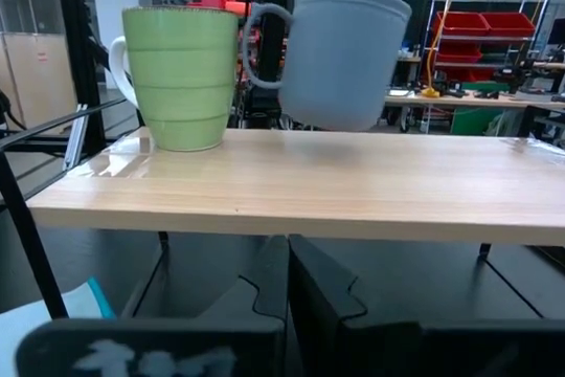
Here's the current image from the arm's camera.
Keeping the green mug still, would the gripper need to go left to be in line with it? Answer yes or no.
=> yes
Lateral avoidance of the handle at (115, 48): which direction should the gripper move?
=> right
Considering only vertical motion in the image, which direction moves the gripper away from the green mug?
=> down
